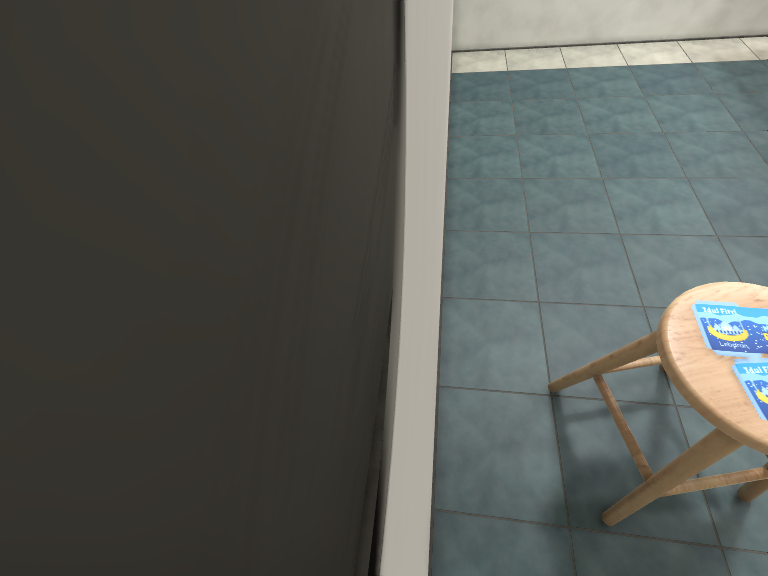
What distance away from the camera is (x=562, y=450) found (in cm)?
92.4

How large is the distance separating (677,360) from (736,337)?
0.108m

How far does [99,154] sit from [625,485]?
110.9cm

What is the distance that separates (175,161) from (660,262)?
1.422 metres

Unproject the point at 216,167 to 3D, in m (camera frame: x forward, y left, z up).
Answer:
(0.267, 0.119, 0.086)

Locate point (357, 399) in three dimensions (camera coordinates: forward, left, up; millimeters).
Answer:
(778, 55, -231)

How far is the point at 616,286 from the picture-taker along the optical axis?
3.870 ft

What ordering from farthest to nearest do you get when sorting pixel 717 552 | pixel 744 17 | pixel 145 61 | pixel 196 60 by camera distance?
pixel 744 17 > pixel 717 552 > pixel 196 60 > pixel 145 61

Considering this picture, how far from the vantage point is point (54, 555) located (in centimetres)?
16.4

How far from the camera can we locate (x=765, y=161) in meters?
1.437

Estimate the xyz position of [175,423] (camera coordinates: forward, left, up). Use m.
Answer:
(0.237, 0.132, -0.086)

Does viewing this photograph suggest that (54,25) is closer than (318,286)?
Yes

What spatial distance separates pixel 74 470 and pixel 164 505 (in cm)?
7.7

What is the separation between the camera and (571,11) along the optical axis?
198.8 cm

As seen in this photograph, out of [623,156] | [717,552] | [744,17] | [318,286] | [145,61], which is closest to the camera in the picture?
[145,61]

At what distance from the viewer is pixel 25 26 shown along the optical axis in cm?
14.4

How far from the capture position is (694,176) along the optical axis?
1.426 meters

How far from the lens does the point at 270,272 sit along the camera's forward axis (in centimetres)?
35.9

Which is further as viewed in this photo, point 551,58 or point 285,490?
point 551,58

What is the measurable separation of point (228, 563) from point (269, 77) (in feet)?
1.371

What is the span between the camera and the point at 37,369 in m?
0.154

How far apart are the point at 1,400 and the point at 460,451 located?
37.28 inches
